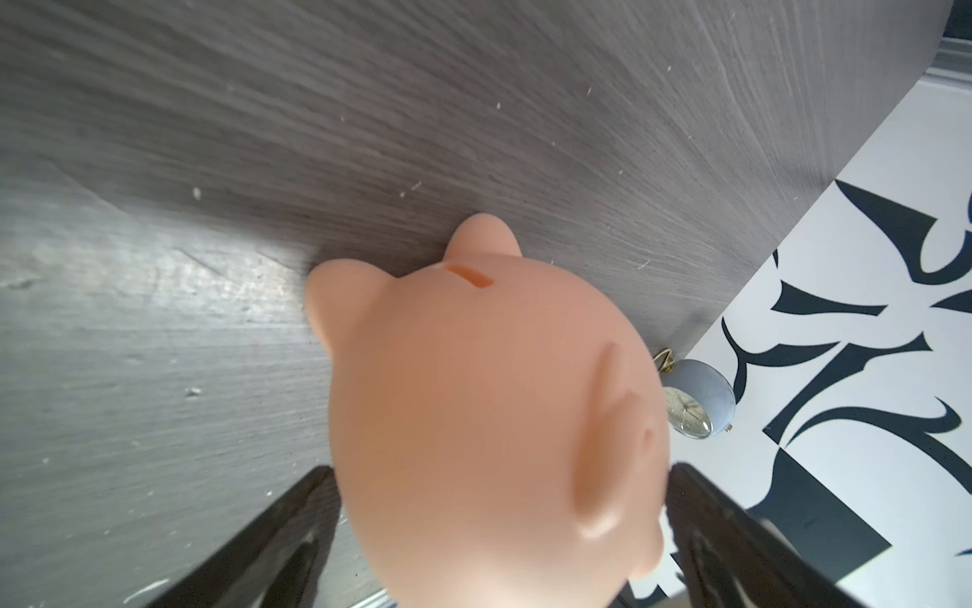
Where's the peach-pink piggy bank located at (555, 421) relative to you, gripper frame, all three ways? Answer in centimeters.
right: 1.4, then up: 2.7, then back: 0.4
